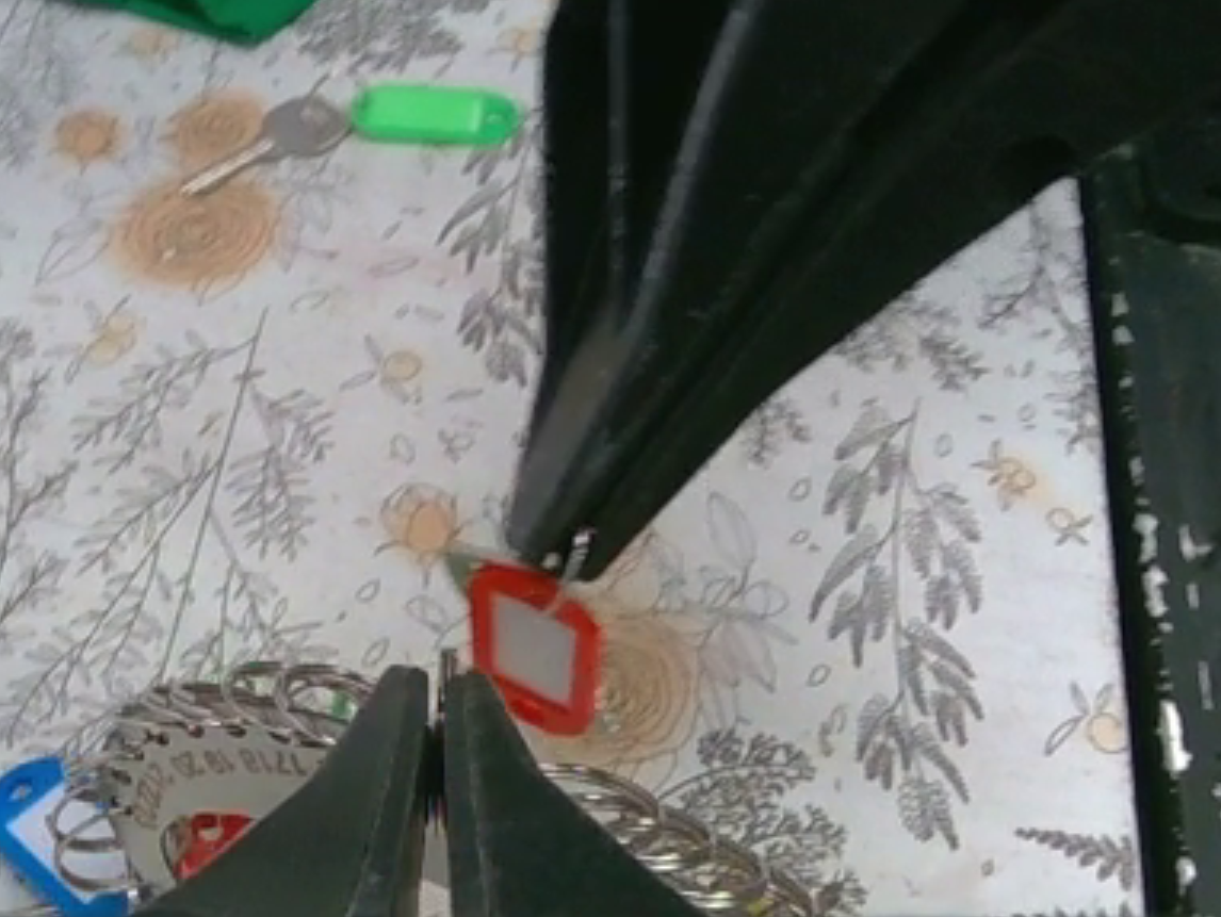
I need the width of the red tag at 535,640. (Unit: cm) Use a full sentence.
The red tag at 535,640 has a width of 1.8 cm.
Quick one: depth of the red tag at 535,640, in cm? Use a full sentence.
The camera is separated from the red tag at 535,640 by 17.7 cm.
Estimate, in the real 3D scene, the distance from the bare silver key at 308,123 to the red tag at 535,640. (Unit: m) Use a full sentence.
As the crow flies, the bare silver key at 308,123 to the red tag at 535,640 is 0.233 m.
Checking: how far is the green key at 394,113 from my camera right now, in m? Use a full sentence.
From the lens, the green key at 394,113 is about 0.355 m away.
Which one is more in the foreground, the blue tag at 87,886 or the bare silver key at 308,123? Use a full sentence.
Checking the blue tag at 87,886 against the bare silver key at 308,123, the one with less depth is the blue tag.
